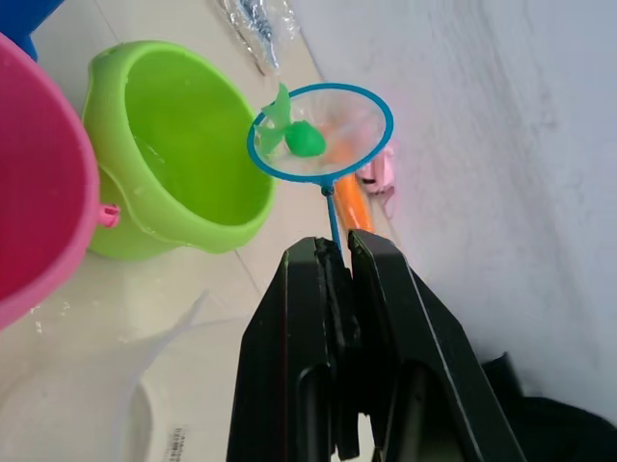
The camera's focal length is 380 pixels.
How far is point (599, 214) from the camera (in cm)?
54.6
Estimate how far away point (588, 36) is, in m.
0.47
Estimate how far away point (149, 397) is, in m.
0.23
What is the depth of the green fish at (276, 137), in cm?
20.2
